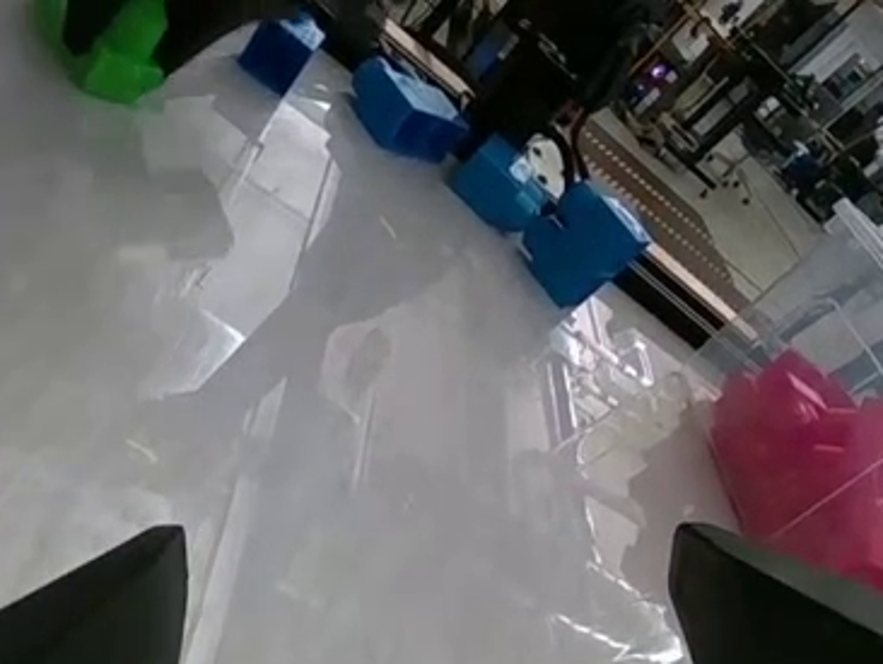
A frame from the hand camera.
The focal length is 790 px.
- How wide do my fingers need to spread to hold the two-stud blue block located at (585, 240)? Give it in inches.
= 2.7
